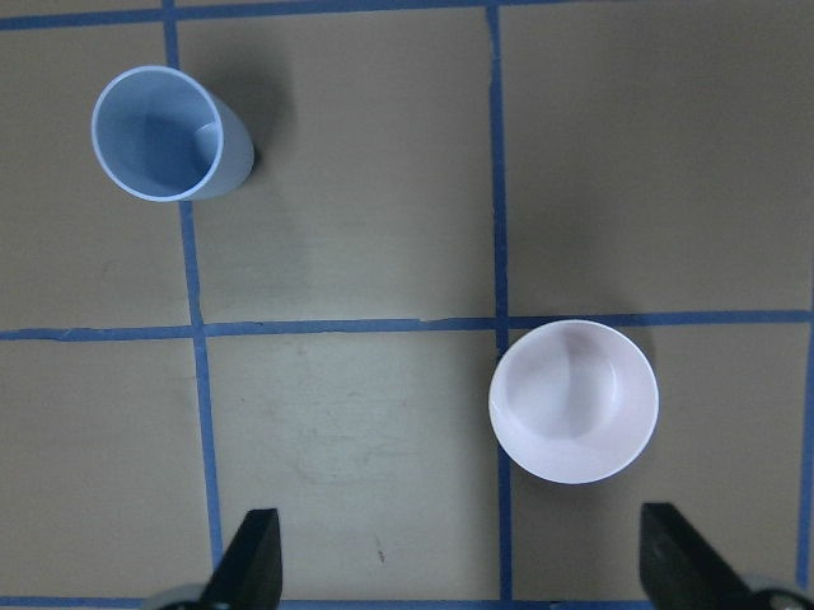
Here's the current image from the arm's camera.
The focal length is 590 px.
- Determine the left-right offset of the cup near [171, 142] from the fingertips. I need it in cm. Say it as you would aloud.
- left: seventeen centimetres
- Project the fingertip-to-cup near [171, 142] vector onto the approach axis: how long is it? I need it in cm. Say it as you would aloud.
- twenty-four centimetres
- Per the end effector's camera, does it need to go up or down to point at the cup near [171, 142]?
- up
